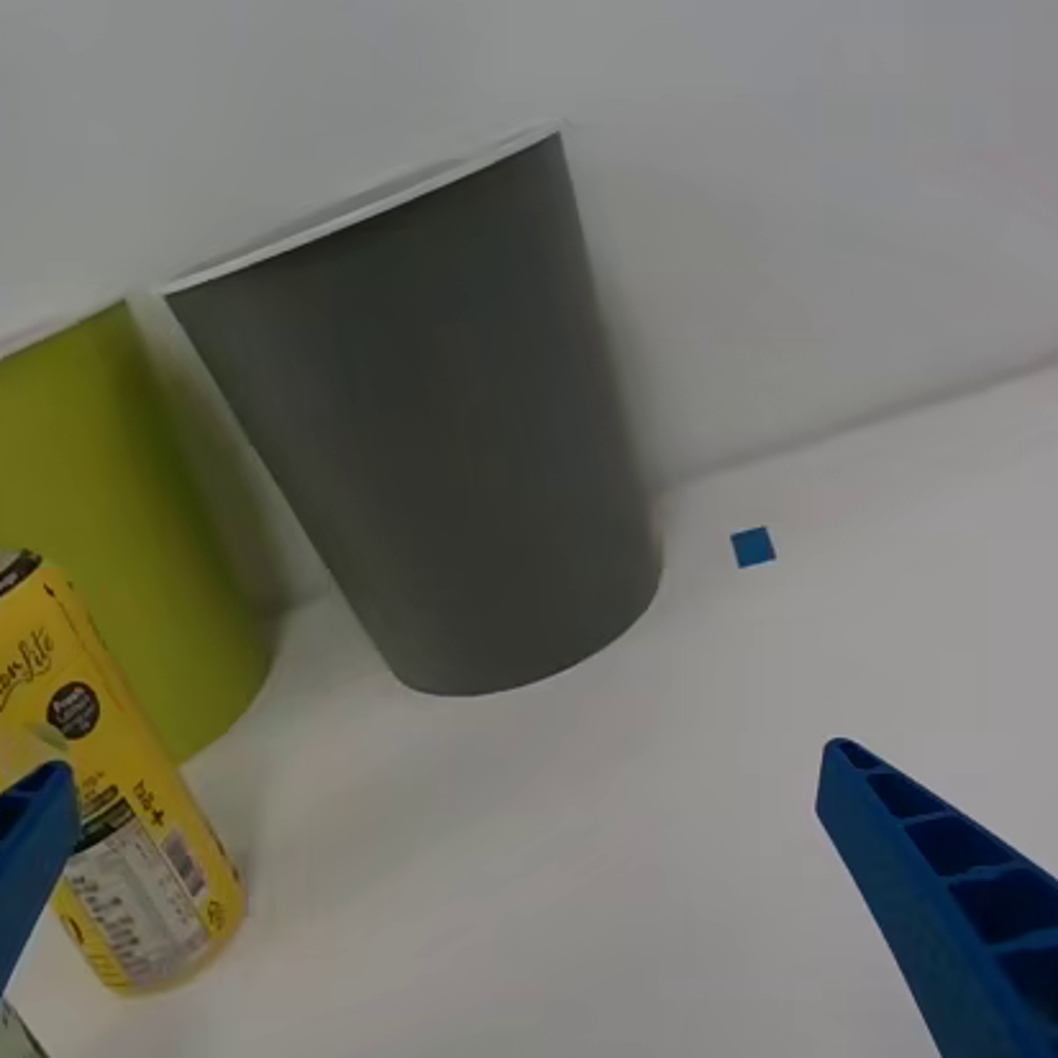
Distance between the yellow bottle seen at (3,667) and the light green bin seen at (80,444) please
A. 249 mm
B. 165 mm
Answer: B
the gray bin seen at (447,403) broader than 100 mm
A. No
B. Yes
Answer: B
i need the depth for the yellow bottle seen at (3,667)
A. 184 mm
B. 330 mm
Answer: B
